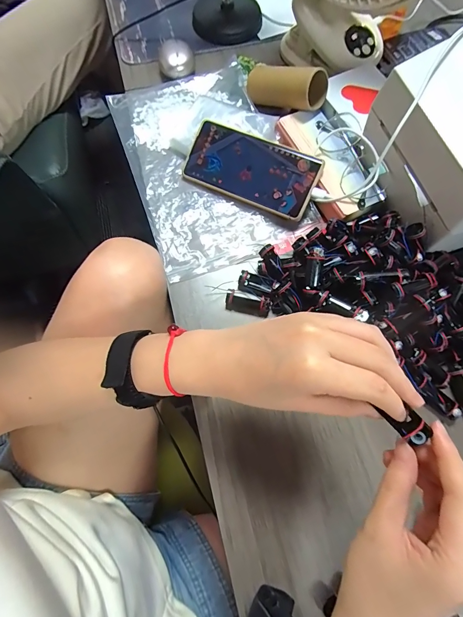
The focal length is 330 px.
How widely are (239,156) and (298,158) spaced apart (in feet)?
0.236

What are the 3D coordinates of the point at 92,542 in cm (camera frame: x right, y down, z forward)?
(-14.0, 23.5, 33.1)

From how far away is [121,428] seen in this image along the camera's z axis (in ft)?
1.269

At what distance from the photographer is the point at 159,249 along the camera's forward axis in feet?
1.281

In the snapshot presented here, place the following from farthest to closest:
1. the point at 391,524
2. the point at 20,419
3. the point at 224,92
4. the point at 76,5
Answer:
the point at 76,5
the point at 224,92
the point at 20,419
the point at 391,524

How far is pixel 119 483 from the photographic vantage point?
1.365 feet

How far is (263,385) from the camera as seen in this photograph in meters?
0.206

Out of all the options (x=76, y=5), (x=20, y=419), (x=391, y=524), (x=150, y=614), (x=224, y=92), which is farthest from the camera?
(x=76, y=5)

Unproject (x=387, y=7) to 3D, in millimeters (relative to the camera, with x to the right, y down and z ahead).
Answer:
(176, -341, 372)

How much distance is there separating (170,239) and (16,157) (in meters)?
0.769

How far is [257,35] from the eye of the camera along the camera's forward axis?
20.29 inches

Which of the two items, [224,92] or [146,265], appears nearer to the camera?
[146,265]

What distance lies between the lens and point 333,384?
184 millimetres

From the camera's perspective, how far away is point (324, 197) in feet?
1.241

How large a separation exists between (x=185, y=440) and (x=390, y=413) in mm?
412

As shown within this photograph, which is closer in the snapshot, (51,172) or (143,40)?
(143,40)

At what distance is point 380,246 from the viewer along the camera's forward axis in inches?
12.59

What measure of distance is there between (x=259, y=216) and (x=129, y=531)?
0.405 meters

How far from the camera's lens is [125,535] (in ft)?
1.234

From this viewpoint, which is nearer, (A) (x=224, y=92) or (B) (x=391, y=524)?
(B) (x=391, y=524)

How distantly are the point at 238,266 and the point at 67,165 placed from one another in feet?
2.459

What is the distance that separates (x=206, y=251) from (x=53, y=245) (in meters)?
0.805

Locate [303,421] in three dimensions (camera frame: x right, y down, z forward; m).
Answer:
(0.071, 0.112, 0.326)
